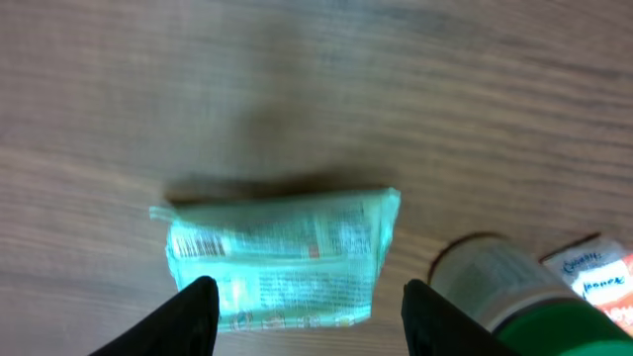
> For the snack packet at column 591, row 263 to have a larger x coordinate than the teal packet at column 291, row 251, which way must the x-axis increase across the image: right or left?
right
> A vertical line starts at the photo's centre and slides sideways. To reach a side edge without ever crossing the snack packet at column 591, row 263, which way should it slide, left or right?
left
